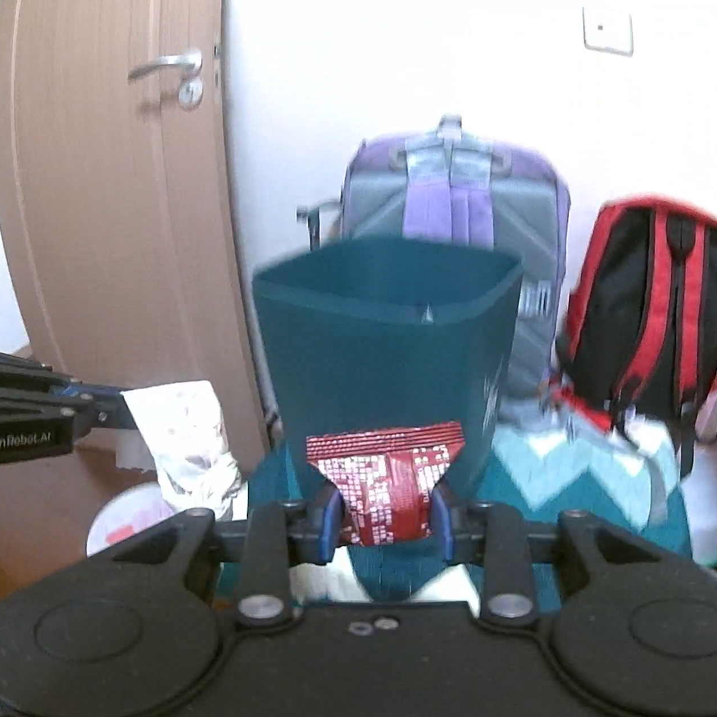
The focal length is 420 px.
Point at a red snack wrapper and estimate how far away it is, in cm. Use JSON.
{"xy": [385, 475], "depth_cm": 13.6}
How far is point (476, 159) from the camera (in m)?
0.451
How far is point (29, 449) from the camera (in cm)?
11.9
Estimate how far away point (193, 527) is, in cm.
8.2
